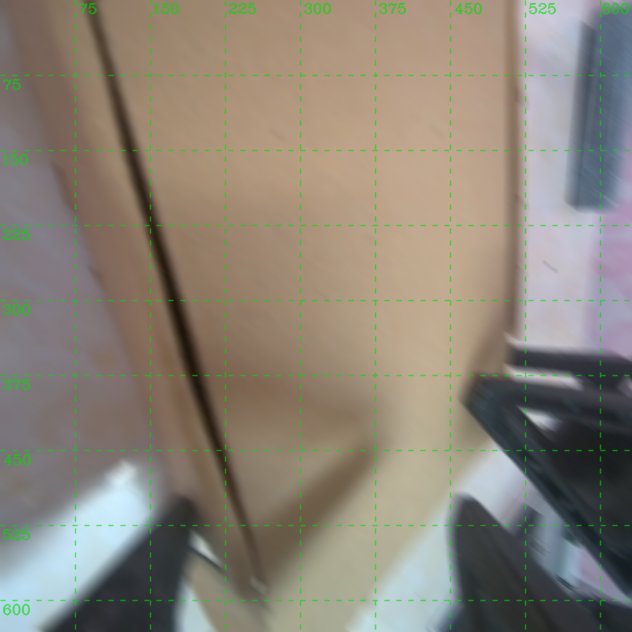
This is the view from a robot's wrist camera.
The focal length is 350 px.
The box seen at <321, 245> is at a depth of 8.5cm.
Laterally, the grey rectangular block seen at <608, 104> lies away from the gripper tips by 26.6cm right.
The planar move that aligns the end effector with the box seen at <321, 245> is 0.1cm right and 6.4cm up.
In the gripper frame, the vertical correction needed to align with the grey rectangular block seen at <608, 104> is 10.4cm up.
